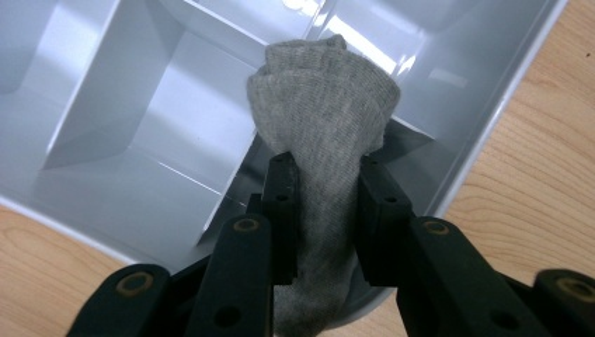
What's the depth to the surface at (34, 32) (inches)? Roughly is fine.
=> Looks like 6 inches.
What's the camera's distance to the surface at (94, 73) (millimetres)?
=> The surface at (94, 73) sits about 108 millimetres away.
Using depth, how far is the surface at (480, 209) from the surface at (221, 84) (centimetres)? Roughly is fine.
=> The distance is about 16 centimetres.
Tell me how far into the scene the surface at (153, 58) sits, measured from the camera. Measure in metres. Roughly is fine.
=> It's 0.14 metres away.
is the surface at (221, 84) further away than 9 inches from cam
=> No
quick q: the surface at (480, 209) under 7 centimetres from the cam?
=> No
